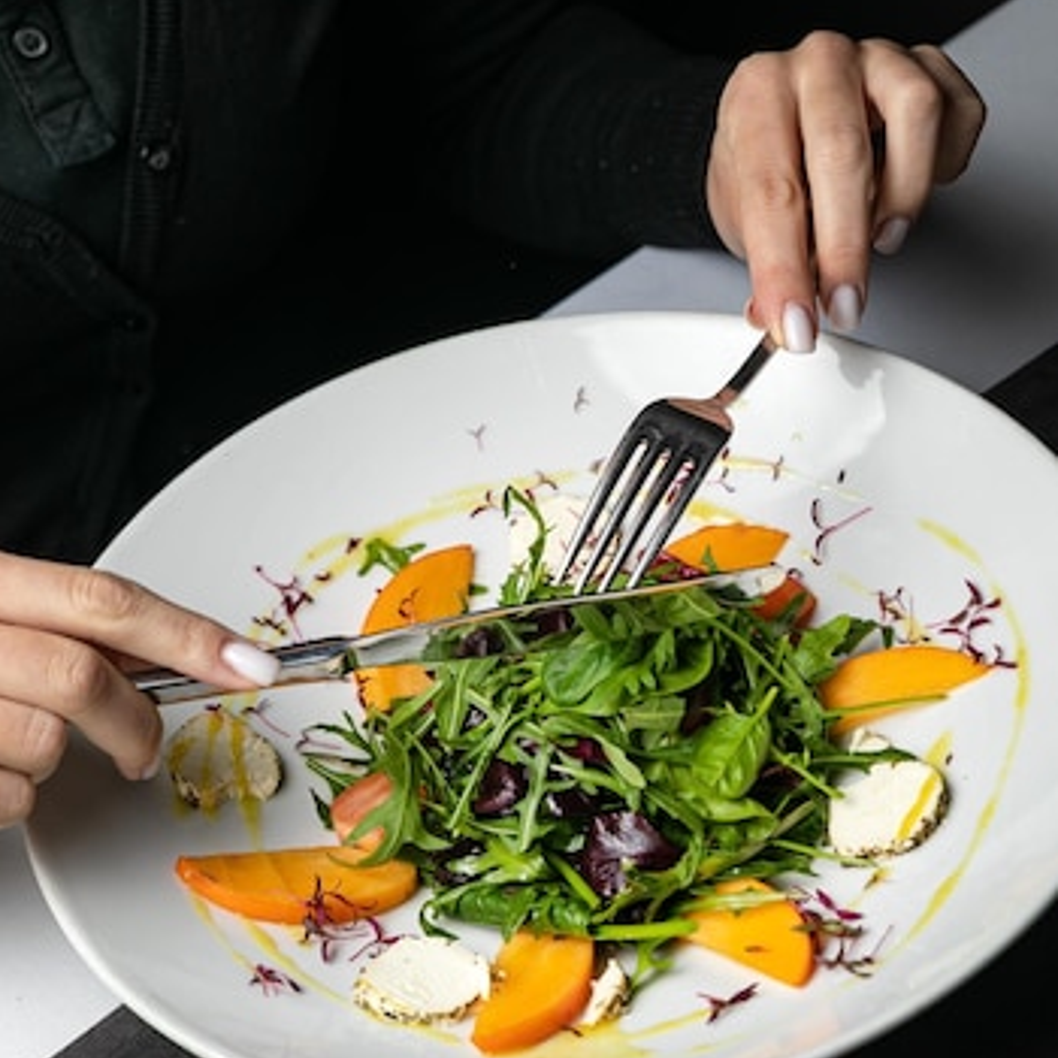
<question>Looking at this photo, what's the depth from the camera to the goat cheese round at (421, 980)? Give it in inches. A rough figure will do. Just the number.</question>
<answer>43</answer>
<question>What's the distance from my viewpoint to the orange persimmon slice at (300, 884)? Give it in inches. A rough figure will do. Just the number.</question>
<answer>45</answer>
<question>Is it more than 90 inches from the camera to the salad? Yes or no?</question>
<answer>No.</answer>
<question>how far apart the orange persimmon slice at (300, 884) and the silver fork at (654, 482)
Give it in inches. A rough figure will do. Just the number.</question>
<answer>7</answer>
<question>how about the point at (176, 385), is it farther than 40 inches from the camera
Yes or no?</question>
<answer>Yes.</answer>
